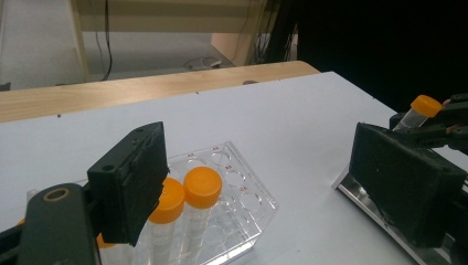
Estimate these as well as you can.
Teleop here, how wide is the orange cap seen at column 202, row 181 so I can set the jaws? Answer in cm. Round it.

2 centimeters

Please tell me the depth of the orange cap seen at column 202, row 181 as seen from the camera. Answer in cm. Round it.

Estimated at 13 centimeters.

